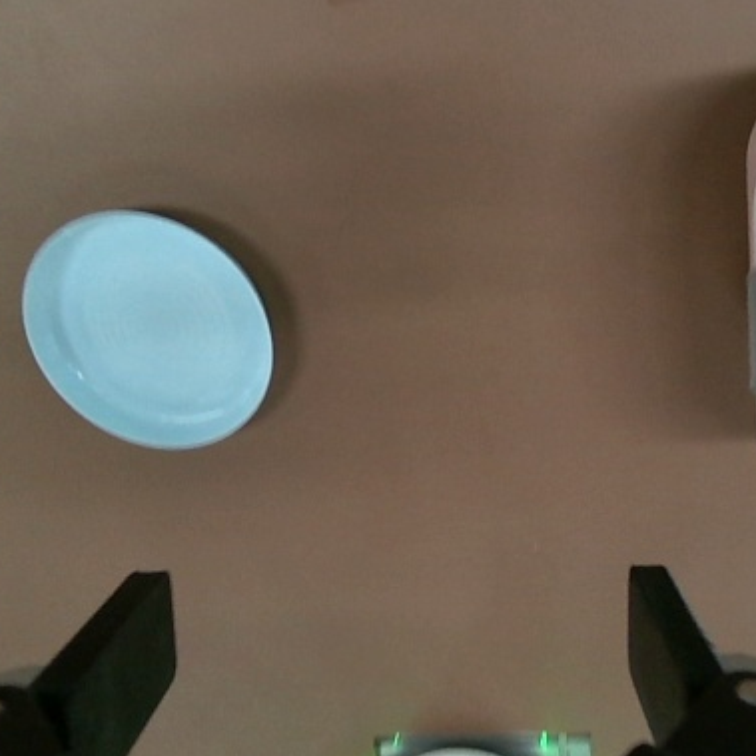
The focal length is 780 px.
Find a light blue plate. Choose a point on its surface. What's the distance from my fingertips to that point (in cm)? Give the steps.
Where the fingertips would meet: at (406, 584), depth ≈ 16.4 cm
Light blue plate: at (144, 322), depth ≈ 56.7 cm
Forward = object depth - fingertip depth = 56.7 - 16.4 = 40.3 cm
Right of the fingertips ≈ -21.8 cm
Down from the fingertips ≈ -4.0 cm
Distance = √(forward² + right² + down²) = √(40.3² + (-21.8)² + (-4.0)²) = 46.0 cm
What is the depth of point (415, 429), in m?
0.579
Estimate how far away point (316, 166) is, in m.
0.509
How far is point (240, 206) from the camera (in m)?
0.526
